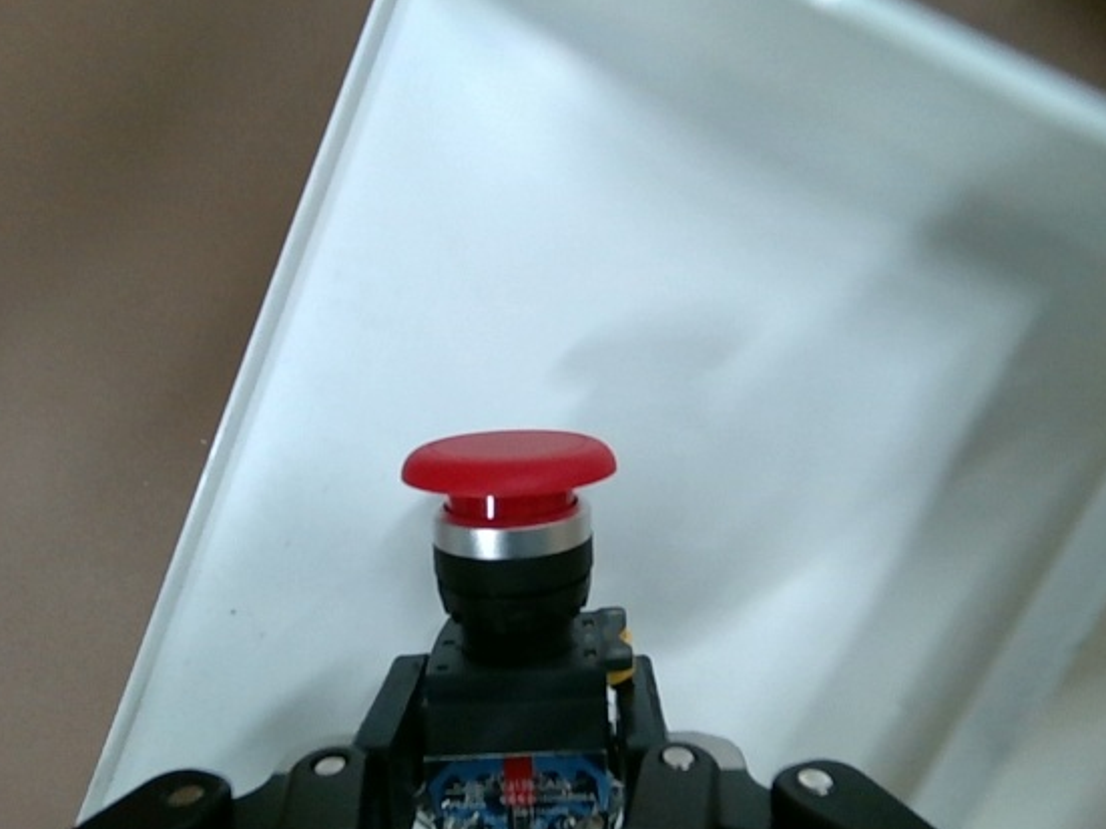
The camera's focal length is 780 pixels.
Give an estimate of the overall length of the red cap. A rough figure will do. It's about 4 cm long.
Camera-to-red cap range? A rough figure will do. Roughly 14 cm from the viewpoint.
